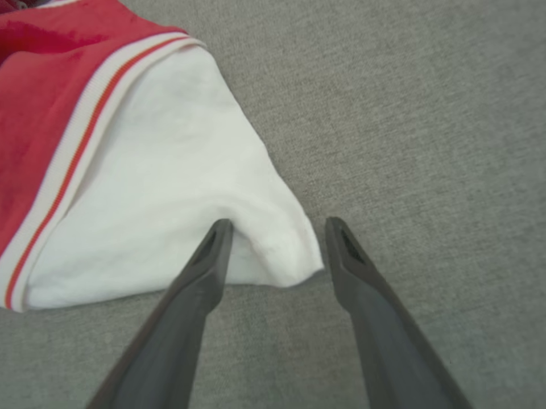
The range from the camera to point <280, 193> is 4 in.
In the real scene, point <289, 242> and point <28, 353> are separated by 5 in, point to point.
The range from the camera to point <298, 353> is 4 in.
The 3D distance between point <280, 193> and point <298, 353> comes to 2 in.
Of point <28, 353> and point <292, 209>, nearest the camera position is point <292, 209>.
